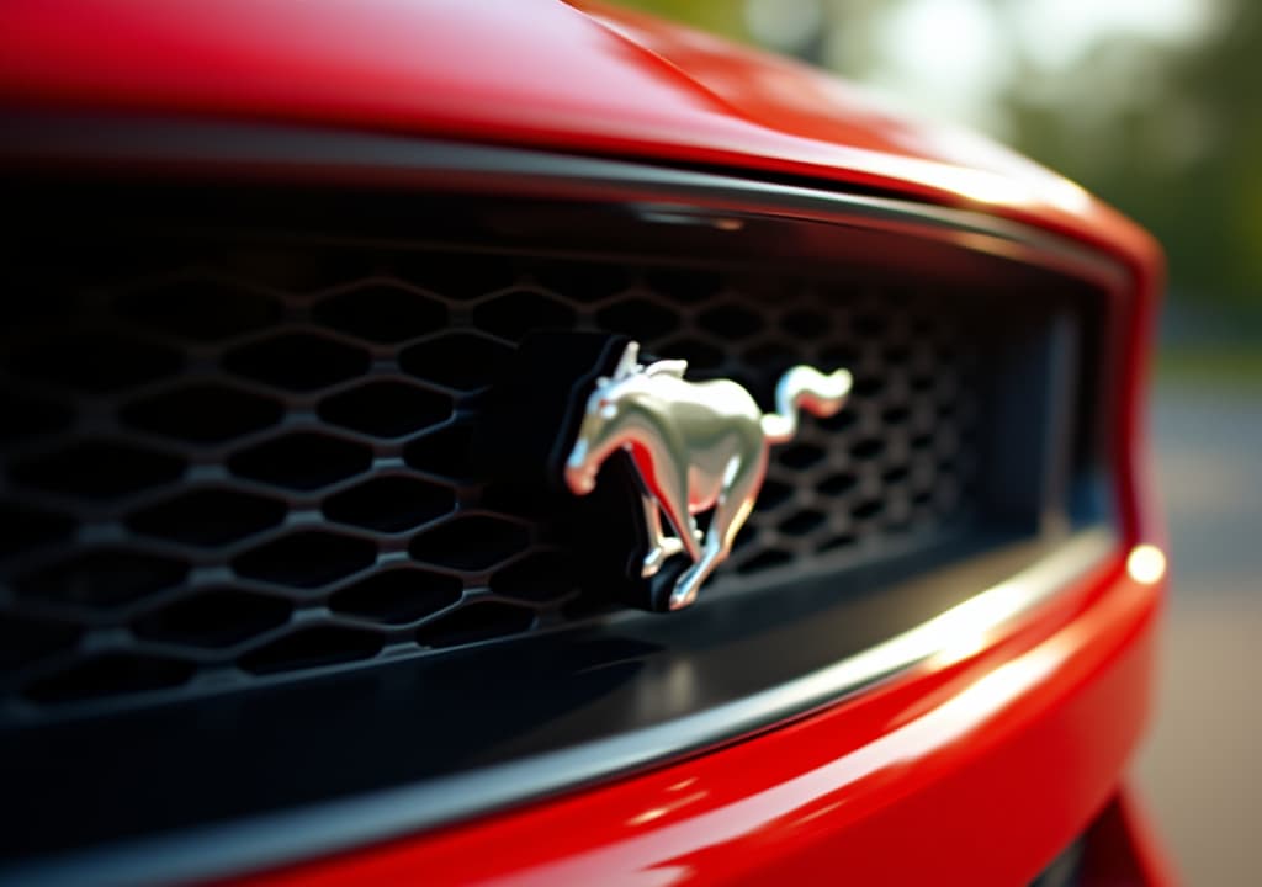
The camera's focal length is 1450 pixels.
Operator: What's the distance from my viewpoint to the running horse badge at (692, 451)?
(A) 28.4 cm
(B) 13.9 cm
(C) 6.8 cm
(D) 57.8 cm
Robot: (D) 57.8 cm
